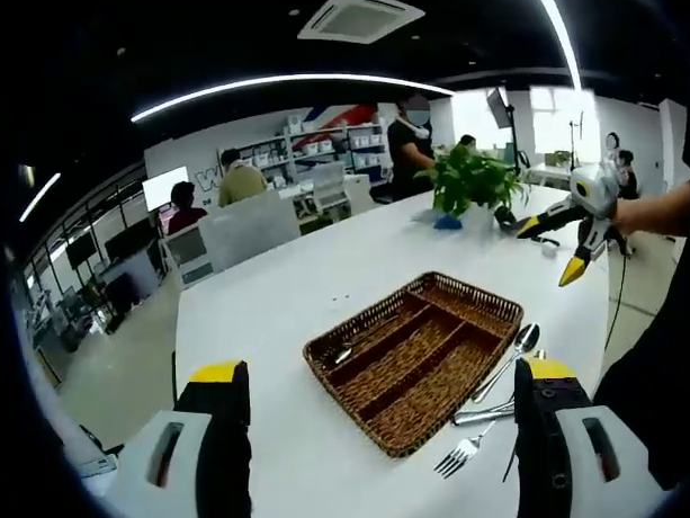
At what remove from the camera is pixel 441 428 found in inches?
9.73

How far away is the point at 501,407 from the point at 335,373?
0.269 m

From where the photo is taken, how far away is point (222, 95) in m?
3.090

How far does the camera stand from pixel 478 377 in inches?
10.84

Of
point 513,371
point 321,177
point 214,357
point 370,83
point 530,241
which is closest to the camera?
point 513,371

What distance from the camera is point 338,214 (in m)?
3.080

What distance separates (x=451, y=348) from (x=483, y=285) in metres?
0.235

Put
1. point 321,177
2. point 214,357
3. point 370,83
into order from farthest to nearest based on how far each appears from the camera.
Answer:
point 370,83 > point 321,177 > point 214,357

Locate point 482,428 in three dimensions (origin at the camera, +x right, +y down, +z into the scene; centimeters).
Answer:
(18.2, 23.6, 22.4)

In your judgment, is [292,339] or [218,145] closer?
[292,339]

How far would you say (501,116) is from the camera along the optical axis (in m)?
1.506

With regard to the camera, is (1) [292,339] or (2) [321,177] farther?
(2) [321,177]

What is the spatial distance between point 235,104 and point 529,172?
16.160 ft

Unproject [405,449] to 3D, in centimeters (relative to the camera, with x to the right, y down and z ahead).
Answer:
(6.6, 23.2, 21.2)

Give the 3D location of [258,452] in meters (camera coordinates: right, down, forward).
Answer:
(-0.142, 0.285, 0.251)

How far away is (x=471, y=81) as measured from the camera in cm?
352.6

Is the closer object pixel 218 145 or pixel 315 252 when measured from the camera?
pixel 315 252

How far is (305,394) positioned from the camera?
1.144 feet

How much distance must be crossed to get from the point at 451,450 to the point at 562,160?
13.859 ft

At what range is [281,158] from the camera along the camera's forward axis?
429.2cm

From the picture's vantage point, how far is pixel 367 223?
1125 mm

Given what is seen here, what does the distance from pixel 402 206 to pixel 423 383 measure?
3.664ft

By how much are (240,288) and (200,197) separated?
408.1 cm
